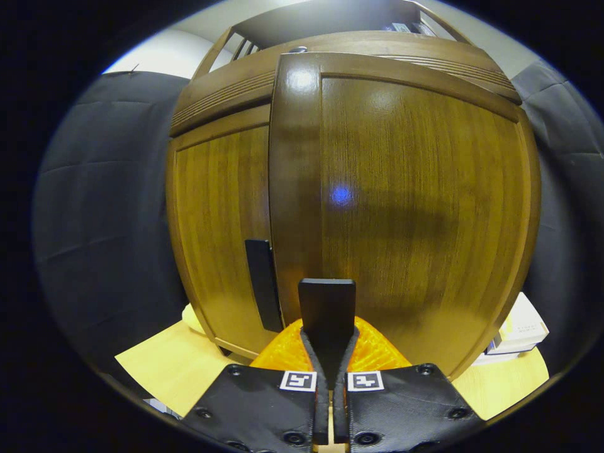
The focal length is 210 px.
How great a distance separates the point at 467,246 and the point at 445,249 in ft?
0.10

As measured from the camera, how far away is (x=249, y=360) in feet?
1.30

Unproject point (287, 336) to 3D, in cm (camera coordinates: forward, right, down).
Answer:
(10.9, -1.2, 7.7)

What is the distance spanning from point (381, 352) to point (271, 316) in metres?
0.19

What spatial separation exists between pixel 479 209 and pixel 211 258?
37.4 cm

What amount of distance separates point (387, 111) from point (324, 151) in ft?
0.26

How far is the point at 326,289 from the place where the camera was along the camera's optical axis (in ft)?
0.37

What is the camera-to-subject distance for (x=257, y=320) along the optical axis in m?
0.30

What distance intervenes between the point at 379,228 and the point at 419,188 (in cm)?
6.0

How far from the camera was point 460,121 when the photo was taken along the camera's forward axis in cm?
13.3

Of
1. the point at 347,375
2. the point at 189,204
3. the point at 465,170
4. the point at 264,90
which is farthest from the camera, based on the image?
the point at 189,204

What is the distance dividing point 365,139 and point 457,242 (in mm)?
151

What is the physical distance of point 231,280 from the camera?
11.60 inches

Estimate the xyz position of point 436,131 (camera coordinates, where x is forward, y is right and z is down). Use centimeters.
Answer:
(14.6, 12.9, -11.1)

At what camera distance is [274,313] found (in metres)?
0.24

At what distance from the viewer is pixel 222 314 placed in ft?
1.10

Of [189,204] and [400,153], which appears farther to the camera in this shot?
[189,204]

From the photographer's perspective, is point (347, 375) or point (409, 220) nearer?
point (347, 375)

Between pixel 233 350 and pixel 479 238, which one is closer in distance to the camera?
pixel 479 238

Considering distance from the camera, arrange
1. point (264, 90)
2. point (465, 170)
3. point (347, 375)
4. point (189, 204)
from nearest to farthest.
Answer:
point (347, 375) < point (465, 170) < point (264, 90) < point (189, 204)

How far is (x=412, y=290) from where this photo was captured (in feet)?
0.62

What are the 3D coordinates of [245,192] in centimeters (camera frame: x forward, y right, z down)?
(24.9, -7.3, -4.9)

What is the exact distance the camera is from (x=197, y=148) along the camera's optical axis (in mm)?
271
